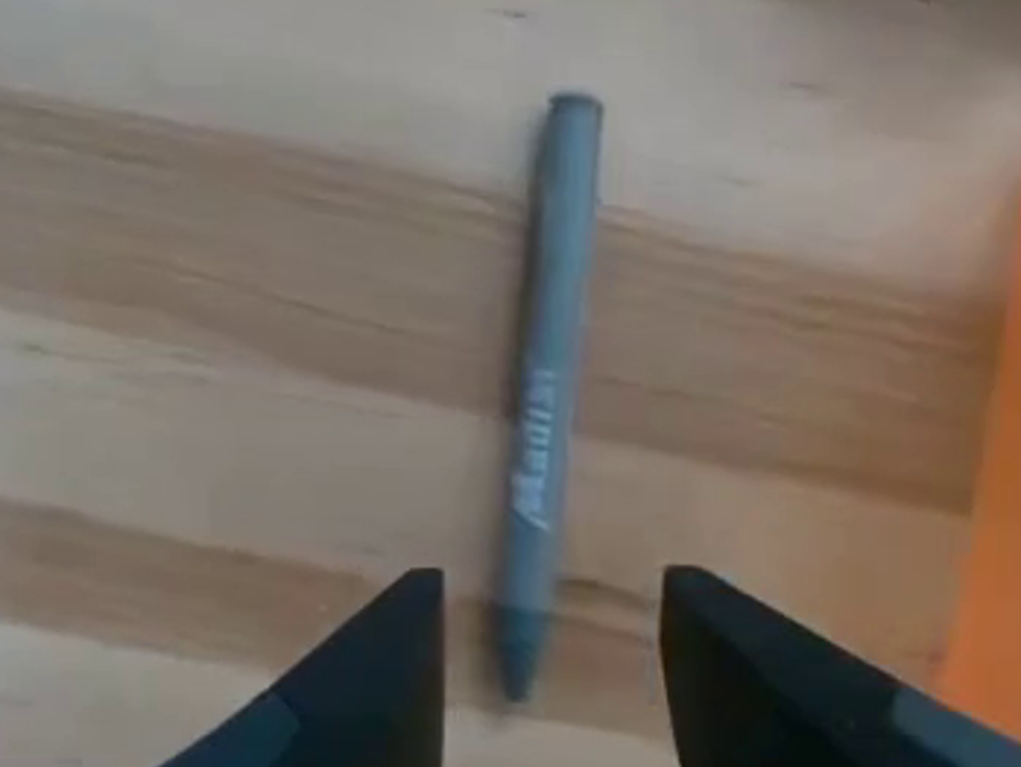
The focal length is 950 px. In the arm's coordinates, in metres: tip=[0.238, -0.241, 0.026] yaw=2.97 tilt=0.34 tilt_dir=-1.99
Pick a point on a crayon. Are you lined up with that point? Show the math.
Crayon: at (539, 382)
Where the gripper would land: (528, 561)
Gap right in the picture ≈ 0.001 m
Gap up in the picture ≈ 0.027 m
Picture right, in the arm's axes = (cos(yaw), sin(yaw)) = (cos(2.97), sin(2.97)) = (-0.985, 0.171)
Picture up, in the arm's axes = (-sin(yaw), cos(yaw)) = (-0.171, -0.985)
Move = gap right × picture right + gap up × picture up = 0.001 × (-0.985, 0.171) + 0.027 × (-0.171, -0.985) = (-0.006, -0.026) m
New position = tip + move = (0.238, -0.241) + (-0.006, -0.026) = (0.232, -0.267) m
Length of the move = √((-0.006)² + (-0.026)²) = 0.027 m
Lined up (within 0.02 m)? 0.027 ≥ 0.02, so no
